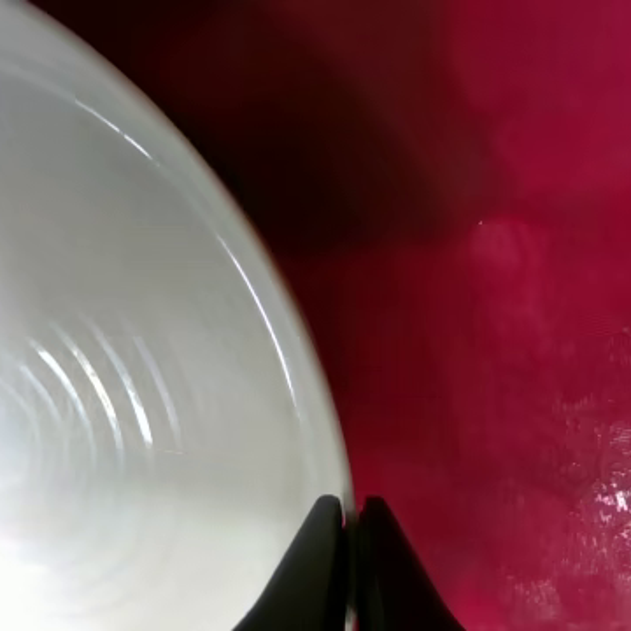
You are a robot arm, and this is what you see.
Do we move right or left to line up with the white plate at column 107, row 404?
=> left
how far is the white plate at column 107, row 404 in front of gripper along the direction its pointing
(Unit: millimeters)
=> 27 millimeters
